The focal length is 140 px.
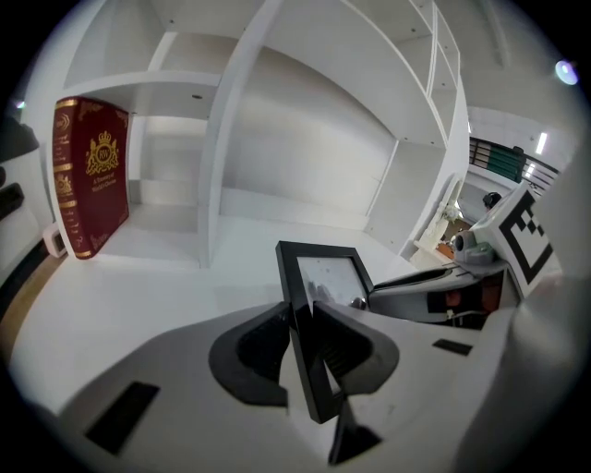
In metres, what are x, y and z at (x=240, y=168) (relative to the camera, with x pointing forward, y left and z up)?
(0.396, 0.183, 0.210)

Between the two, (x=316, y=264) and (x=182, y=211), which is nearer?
(x=316, y=264)

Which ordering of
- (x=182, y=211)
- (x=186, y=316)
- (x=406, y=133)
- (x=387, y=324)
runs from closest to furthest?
(x=387, y=324), (x=186, y=316), (x=182, y=211), (x=406, y=133)

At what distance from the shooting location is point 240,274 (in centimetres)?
20.9

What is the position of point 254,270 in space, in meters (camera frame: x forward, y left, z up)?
(0.228, 0.076, -0.060)

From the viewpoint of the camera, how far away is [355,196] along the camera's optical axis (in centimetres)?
61.8

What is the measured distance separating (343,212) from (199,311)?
23.09 inches

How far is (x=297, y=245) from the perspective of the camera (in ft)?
0.471

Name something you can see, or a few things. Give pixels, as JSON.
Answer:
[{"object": "red book", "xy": [91, 175]}]

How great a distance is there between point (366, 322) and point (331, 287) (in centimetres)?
6.9

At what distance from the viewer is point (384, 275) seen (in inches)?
13.56

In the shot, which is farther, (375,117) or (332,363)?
(375,117)

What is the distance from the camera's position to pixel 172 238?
0.209m

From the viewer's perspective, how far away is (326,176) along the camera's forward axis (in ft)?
1.702

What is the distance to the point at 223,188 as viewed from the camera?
34.9 centimetres

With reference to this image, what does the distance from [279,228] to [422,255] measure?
1246 mm

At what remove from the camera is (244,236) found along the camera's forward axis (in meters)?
0.310

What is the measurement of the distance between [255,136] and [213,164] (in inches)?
12.64
